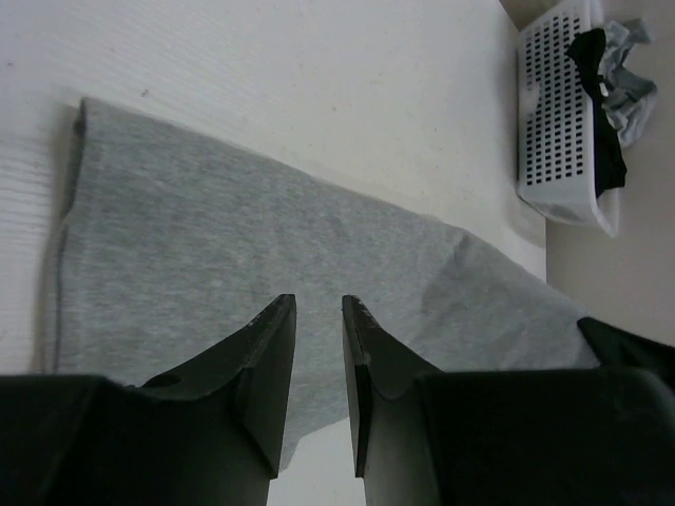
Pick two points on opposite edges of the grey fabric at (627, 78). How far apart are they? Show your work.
Physical size ≈ 19.1 cm
Edge pixels: (624, 23), (632, 142)
Size in pixels = √((632 - 624)² + (142 - 23)²) = 119 px
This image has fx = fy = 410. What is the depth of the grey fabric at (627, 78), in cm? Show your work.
Distance = focal length × physical size / size in pixels = 410 × 19.1 / 119 = 65.8 cm
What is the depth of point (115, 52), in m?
0.197
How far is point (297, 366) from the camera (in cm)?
27.3
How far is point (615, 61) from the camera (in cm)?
68.8
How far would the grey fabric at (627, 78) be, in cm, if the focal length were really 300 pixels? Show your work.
Distance = focal length × physical size / size in pixels = 300 × 19.1 / 119 = 48.2 cm
